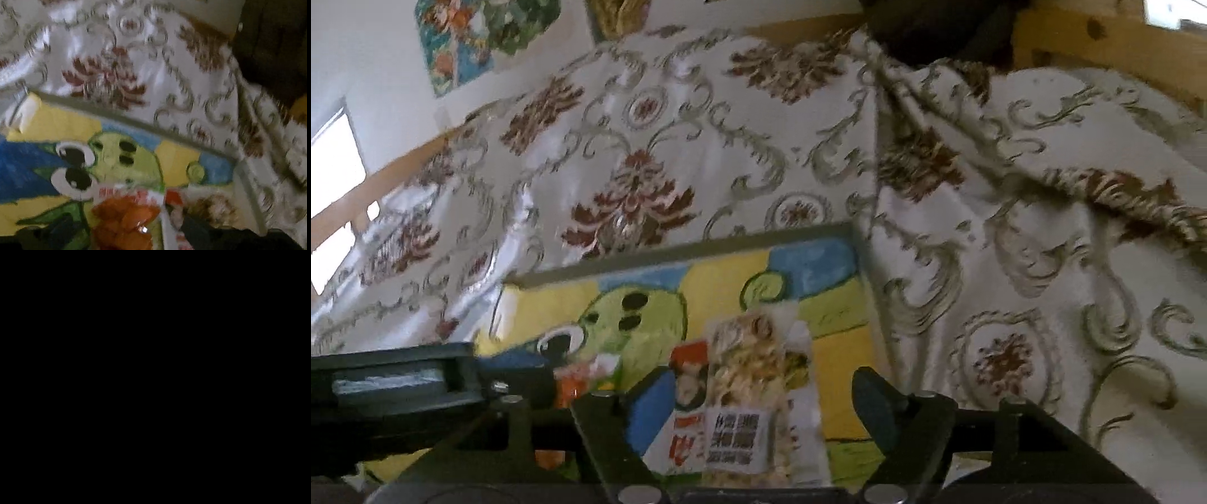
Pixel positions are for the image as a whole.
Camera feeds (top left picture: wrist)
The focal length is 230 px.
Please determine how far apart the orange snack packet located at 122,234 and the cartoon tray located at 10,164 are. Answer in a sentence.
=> distance from the orange snack packet located at 122,234 to the cartoon tray located at 10,164 is roughly 0.147 meters
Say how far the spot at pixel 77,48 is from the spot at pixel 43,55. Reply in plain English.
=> Straight-line distance, the spot at pixel 77,48 to the spot at pixel 43,55: 0.070 meters.
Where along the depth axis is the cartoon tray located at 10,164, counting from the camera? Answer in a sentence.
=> The cartoon tray located at 10,164 lies at roughly 0.208 meters from the camera.
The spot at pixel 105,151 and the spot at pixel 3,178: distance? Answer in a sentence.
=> Taking depth into account, the spot at pixel 105,151 and the spot at pixel 3,178 are 0.133 meters apart.
